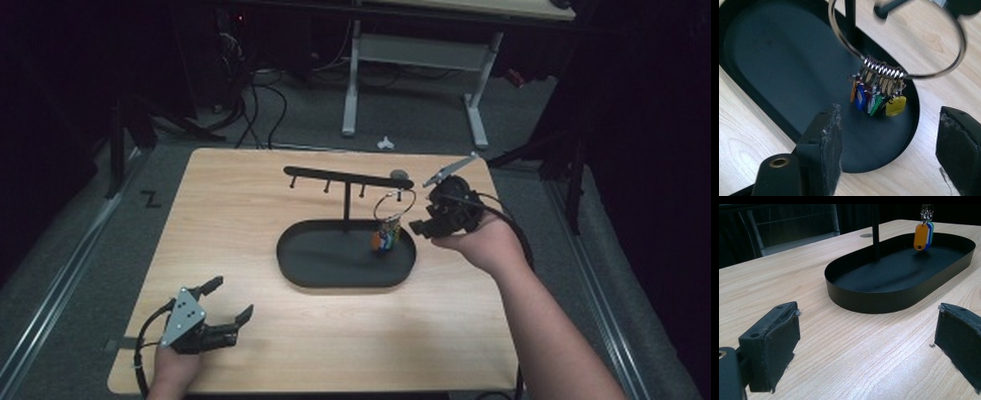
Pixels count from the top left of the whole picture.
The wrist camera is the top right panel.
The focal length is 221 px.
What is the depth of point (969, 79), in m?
0.31
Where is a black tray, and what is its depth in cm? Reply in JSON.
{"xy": [759, 55], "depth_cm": 29.7}
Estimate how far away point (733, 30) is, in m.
0.30
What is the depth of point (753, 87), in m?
0.28
